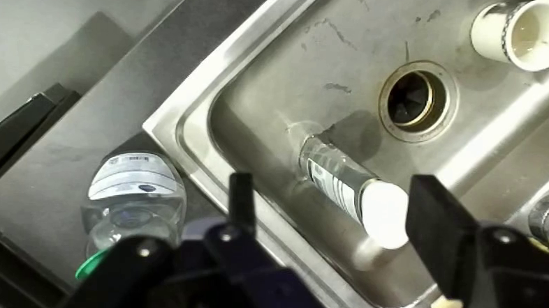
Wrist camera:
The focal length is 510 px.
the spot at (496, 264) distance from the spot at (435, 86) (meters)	0.66
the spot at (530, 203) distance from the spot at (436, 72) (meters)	0.21
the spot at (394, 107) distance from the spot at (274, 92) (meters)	0.18
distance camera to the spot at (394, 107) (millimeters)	732
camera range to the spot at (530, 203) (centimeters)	66
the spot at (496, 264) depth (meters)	0.11
